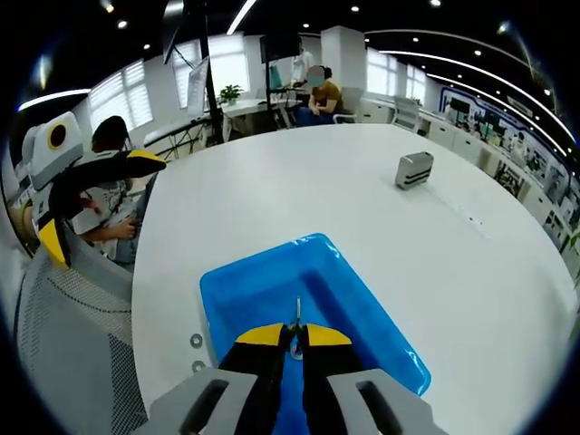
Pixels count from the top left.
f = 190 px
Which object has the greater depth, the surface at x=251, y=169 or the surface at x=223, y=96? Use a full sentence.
Of the surface at x=251, y=169 and the surface at x=223, y=96, the camera is farther from the surface at x=223, y=96.
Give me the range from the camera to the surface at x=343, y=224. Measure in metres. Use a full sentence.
Measured from the camera, the surface at x=343, y=224 is 0.267 meters away.
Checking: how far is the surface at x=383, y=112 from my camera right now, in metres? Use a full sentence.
From the viewpoint of this photo, the surface at x=383, y=112 is 2.270 meters away.
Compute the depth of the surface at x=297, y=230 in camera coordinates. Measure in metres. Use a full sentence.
In this image, the depth of the surface at x=297, y=230 is roughly 0.261 meters.
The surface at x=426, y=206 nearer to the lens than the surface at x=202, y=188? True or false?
true
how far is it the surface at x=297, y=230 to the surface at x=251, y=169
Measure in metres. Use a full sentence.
The distance separating the surface at x=297, y=230 and the surface at x=251, y=169 is roughly 0.231 meters.
